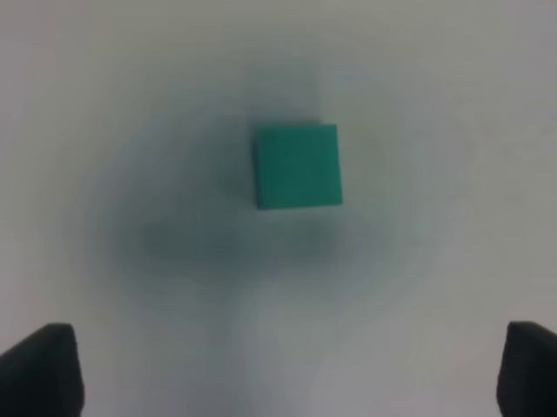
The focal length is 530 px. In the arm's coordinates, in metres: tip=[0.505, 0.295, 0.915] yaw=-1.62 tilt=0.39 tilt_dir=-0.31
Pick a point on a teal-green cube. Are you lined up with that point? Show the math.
Teal-green cube: pixel (298, 165)
Where the gripper would land: (255, 257)
Gap right in the picture: about 0.019 m
Gap up in the picture: about 0.049 m
Picture right, in the arm's axes = (cos(yaw), sin(yaw)) = (cos(-1.62), sin(-1.62)) = (-0.049, -0.999)
Picture up, in the arm's axes = (-sin(yaw), cos(yaw)) = (0.999, -0.049)
Move = gap right * picture right + gap up * picture up = 0.019 * (-0.049, -0.999) + 0.049 * (0.999, -0.049) = (0.048, -0.021) m
Goal = tip + move = (0.505, 0.295) + (0.048, -0.021) = (0.553, 0.274) m
Length of the move = sqrt(0.048^2 + (-0.021)^2) = 0.052 m
Lined up (within 0.02 m)? 0.052 >= 0.02, so no
